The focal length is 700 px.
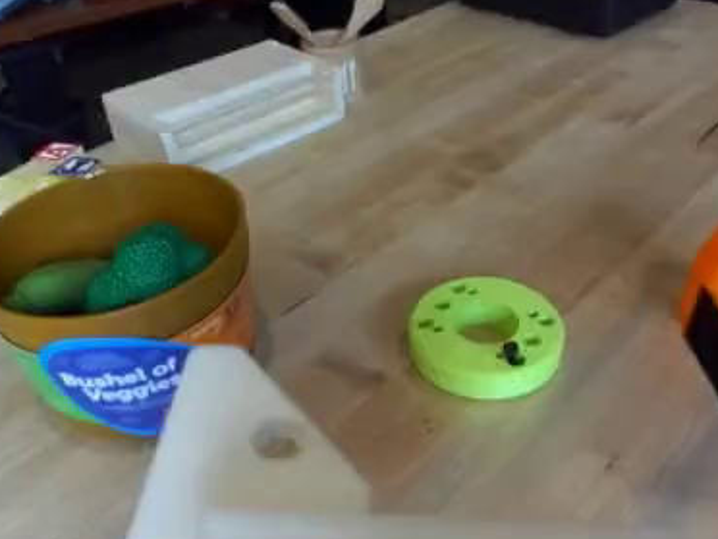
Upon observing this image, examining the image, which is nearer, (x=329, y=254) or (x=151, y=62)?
(x=329, y=254)

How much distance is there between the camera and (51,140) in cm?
155.0

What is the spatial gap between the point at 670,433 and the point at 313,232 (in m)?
0.282

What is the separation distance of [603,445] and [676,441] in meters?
0.038

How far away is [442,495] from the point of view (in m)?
0.341

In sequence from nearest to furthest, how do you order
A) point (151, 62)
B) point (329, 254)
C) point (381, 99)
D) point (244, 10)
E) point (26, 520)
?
point (26, 520) < point (329, 254) < point (381, 99) < point (151, 62) < point (244, 10)

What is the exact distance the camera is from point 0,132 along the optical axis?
2617 millimetres

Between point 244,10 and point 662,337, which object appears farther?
point 244,10

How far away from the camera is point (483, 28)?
2.820ft

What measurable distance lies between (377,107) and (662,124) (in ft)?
0.877

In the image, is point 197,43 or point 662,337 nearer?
point 662,337

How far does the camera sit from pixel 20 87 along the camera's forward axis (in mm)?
1483

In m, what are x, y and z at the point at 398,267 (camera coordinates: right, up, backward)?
(0.028, 0.001, -0.489)

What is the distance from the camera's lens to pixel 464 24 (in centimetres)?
87.0

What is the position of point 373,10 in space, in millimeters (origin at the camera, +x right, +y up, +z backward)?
(14, 250, -679)

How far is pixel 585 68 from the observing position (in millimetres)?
748

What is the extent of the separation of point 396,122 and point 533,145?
132mm

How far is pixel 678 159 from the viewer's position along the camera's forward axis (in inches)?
23.13

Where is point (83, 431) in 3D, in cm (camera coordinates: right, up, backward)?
(-15.0, -8.9, -38.6)

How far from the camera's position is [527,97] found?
0.699 m

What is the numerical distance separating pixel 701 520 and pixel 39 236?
0.378m

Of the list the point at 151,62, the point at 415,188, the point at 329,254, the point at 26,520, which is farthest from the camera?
the point at 151,62

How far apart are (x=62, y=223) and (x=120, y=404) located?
0.129m
